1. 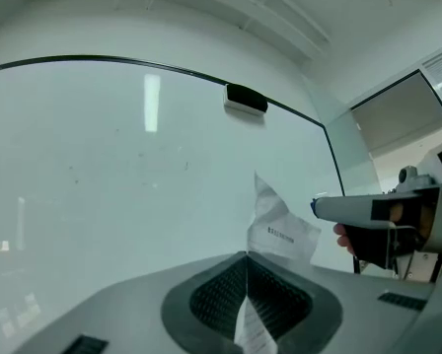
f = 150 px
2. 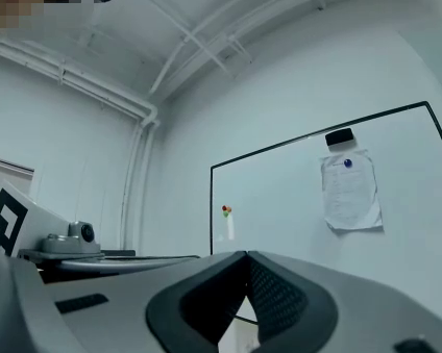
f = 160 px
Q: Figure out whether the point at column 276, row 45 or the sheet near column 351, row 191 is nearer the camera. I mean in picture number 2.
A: the sheet near column 351, row 191
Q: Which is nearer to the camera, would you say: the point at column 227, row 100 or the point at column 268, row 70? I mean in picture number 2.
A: the point at column 268, row 70
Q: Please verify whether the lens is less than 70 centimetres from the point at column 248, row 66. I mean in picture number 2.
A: no
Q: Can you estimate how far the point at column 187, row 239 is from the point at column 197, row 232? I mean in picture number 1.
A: about 1.7 centimetres
